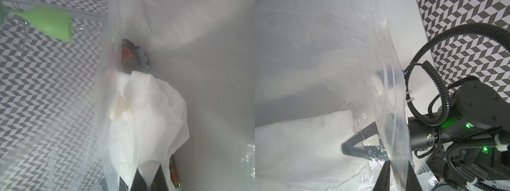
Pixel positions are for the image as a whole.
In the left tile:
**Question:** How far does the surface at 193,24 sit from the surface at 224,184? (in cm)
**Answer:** 16.9

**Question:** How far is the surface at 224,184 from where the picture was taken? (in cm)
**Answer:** 10.6

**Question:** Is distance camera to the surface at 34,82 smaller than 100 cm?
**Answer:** Yes

